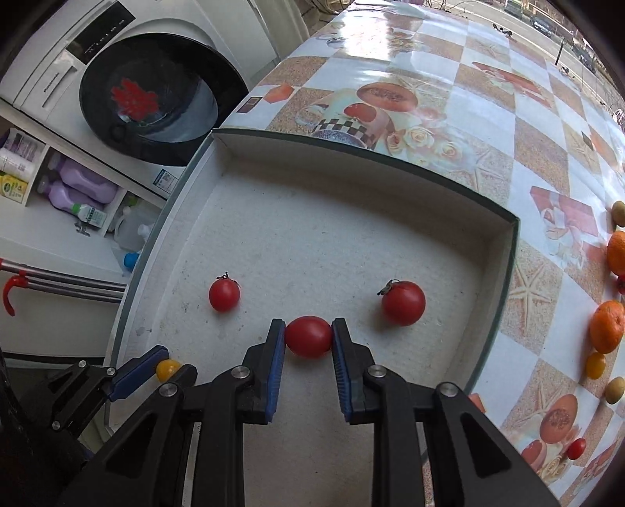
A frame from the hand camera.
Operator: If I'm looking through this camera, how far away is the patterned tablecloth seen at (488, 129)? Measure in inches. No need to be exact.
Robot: 5 inches
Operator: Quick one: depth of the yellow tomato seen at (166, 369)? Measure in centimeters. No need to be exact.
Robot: 13 centimeters
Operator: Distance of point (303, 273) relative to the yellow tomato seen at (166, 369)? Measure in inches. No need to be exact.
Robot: 4 inches
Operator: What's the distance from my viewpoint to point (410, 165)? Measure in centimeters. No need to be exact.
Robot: 11 centimeters
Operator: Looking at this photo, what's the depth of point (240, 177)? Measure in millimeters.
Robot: 171 millimeters
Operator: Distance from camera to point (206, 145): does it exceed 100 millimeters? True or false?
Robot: true
